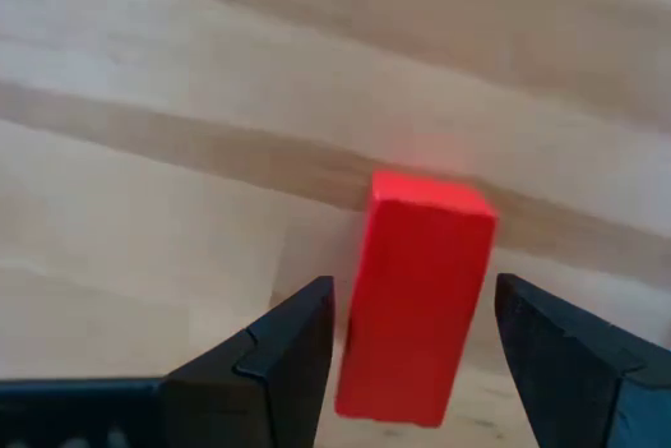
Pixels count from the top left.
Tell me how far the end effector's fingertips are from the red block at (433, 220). 2.5 centimetres
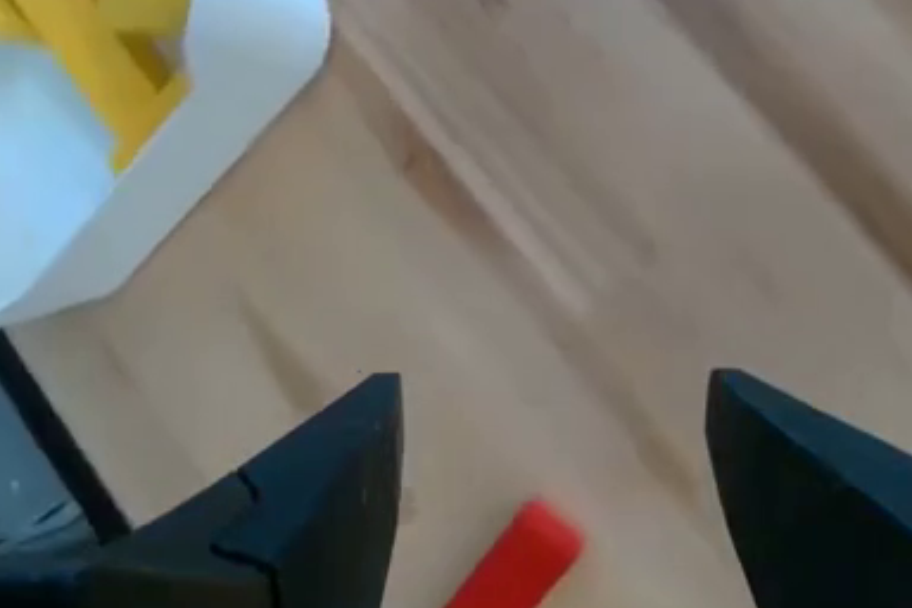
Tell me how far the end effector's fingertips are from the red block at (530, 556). 17.6 centimetres
